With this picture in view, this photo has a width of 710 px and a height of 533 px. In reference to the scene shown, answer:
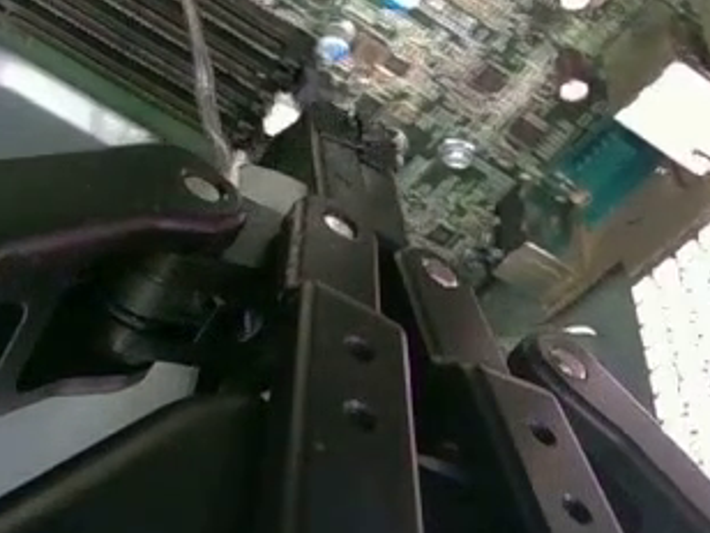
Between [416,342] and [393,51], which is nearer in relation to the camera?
[416,342]

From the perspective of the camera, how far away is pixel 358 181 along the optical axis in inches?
5.46

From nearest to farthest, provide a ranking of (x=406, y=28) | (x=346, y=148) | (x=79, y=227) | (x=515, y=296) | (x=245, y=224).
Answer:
(x=79, y=227) → (x=245, y=224) → (x=346, y=148) → (x=406, y=28) → (x=515, y=296)

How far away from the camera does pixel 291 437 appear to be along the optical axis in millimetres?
77

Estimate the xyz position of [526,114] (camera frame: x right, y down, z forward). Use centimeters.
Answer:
(4.0, -3.6, 21.8)

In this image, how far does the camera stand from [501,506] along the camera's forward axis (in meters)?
0.087

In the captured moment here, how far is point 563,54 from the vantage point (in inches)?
8.08

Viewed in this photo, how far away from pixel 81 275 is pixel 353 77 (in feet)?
0.414

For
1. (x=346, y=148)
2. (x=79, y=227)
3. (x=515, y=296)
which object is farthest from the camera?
(x=515, y=296)

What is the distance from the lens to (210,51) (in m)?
0.211

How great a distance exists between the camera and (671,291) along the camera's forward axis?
7.45 inches

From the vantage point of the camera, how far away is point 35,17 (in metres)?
0.209

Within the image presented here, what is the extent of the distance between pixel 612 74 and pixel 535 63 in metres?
0.020

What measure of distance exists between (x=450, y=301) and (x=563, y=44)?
0.346 ft

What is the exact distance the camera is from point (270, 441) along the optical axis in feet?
0.260

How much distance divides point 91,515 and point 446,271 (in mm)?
71

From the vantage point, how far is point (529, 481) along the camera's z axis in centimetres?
8.6

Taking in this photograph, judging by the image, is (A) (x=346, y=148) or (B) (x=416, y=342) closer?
(B) (x=416, y=342)

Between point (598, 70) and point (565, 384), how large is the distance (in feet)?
0.348

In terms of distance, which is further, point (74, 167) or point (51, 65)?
point (51, 65)

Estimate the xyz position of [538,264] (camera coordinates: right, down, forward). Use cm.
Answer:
(4.1, -0.1, 21.4)

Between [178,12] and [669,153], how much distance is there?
0.111 meters

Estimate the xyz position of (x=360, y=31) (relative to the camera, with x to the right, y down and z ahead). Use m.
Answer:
(0.001, -0.053, 0.206)
